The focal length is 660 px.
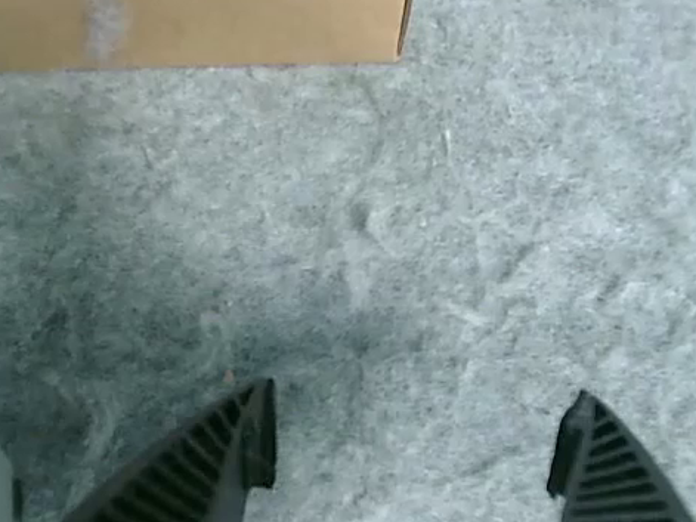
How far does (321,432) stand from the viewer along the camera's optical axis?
0.571 ft

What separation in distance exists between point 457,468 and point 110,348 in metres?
0.098

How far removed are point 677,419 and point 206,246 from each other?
13.6cm

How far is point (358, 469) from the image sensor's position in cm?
17.1

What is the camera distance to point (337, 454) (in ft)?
0.565

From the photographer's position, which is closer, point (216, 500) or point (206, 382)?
point (216, 500)

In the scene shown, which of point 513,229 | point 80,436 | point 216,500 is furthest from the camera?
point 513,229

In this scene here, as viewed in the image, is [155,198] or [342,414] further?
[155,198]

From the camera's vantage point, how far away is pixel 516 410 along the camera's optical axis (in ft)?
0.581

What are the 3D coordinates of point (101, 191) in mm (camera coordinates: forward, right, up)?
(196, -73, 21)

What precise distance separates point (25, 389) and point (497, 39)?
175mm

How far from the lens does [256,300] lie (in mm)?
186

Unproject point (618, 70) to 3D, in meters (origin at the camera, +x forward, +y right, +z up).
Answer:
(0.214, 0.085, 0.060)

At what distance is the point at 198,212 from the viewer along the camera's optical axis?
19.5 cm

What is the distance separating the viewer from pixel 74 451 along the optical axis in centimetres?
17.1

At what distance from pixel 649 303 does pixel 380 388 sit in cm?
7.9

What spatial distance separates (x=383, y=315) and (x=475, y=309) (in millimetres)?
26

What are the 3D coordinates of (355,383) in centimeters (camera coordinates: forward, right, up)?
(17.9, 0.2, -3.3)

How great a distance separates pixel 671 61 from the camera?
8.49 inches

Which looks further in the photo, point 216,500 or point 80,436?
point 80,436

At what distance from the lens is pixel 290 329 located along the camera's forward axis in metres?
0.183

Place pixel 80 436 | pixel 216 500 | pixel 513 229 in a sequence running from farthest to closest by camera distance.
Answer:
pixel 513 229 → pixel 80 436 → pixel 216 500

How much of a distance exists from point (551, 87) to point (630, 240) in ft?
0.176
